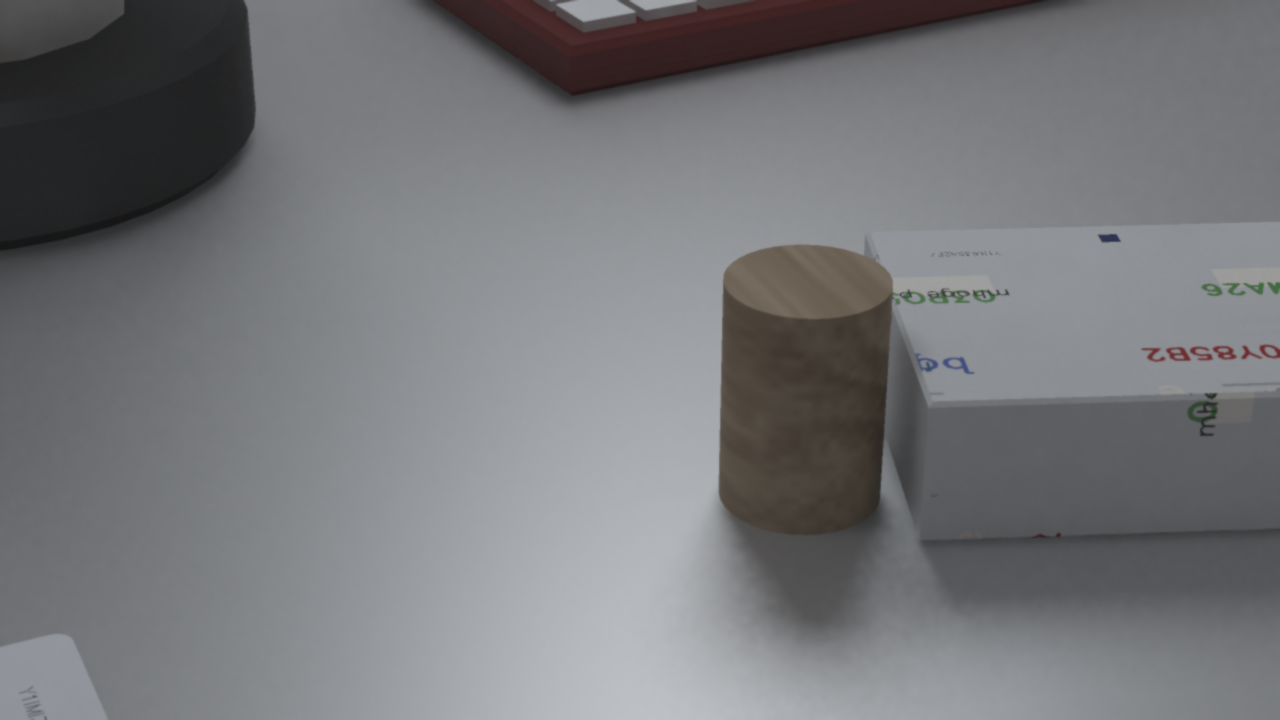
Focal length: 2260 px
In this image, the depth of the cylinder @ (803, 388) is roughly 39.4 cm.
From the camera's viewpoint, the farther of pixel (1114, 246) and pixel (436, 687) is pixel (1114, 246).
Measured in 3D, the distance from pixel (1114, 246) to pixel (117, 46) is 23.7 cm.
Of pixel (1076, 301) and pixel (117, 46), the one nearer the lens is pixel (1076, 301).
Of pixel (829, 471) and pixel (230, 146), the one nearer the lens is pixel (829, 471).
The estimated depth of pixel (1035, 366) from the camera is 40.4 cm.
Going straight from the cylinder @ (803, 388) to pixel (829, 471) covers 1.8 cm.
The real-world distance between pixel (1035, 366) and pixel (1076, 301) is approximately 2.9 cm.
